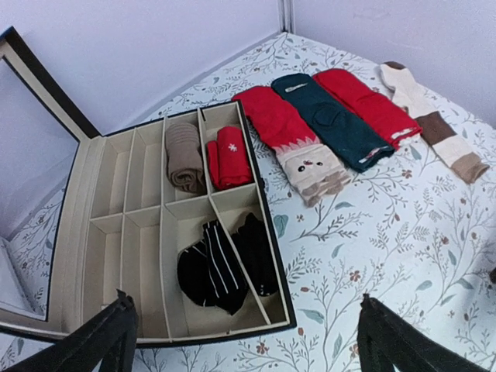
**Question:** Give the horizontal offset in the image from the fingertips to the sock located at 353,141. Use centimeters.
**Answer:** 16.5 to the right

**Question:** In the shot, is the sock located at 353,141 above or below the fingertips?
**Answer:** above

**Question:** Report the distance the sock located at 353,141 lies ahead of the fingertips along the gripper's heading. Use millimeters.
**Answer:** 310

